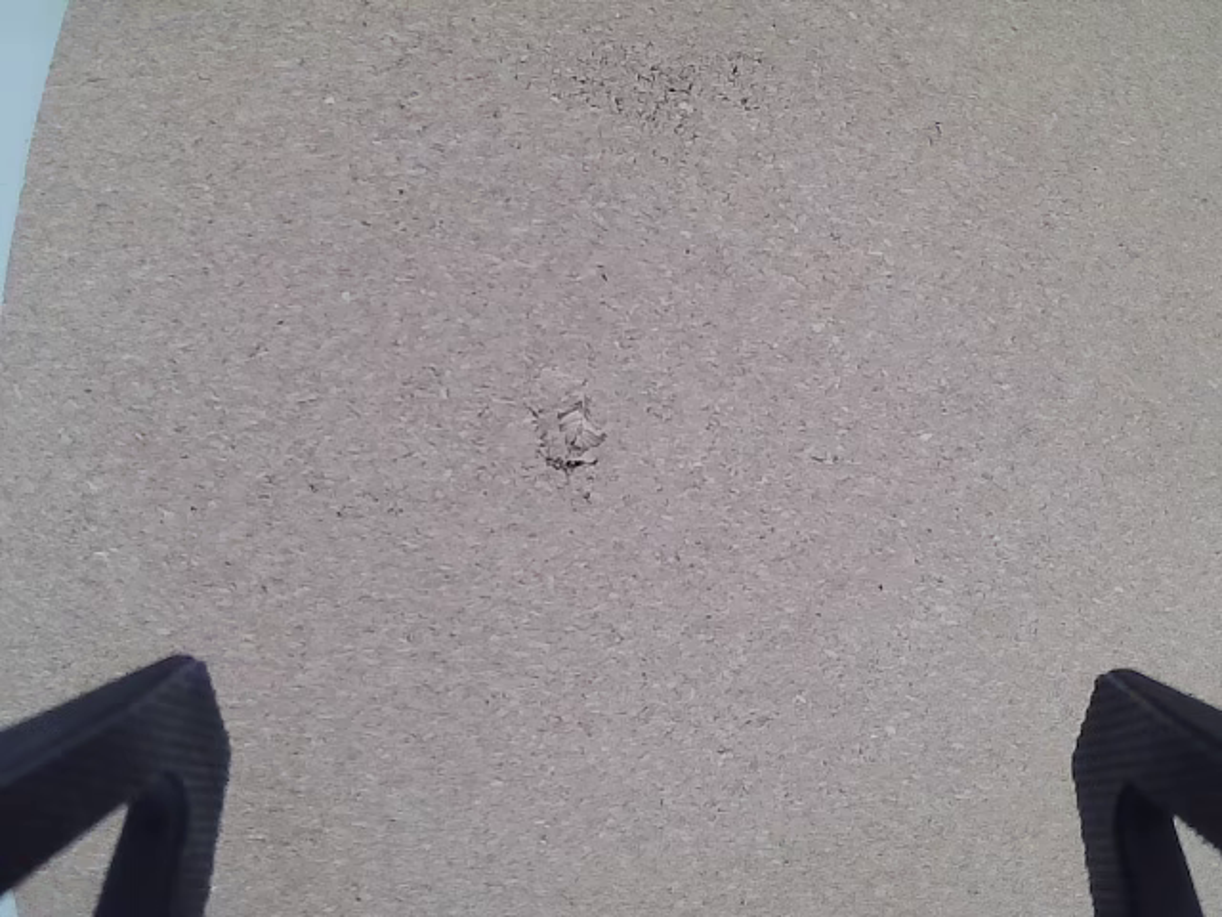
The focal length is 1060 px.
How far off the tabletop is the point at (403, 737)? 0.0 centimeters
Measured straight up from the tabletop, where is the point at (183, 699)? 10.2 centimeters
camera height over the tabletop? 19.6 centimeters
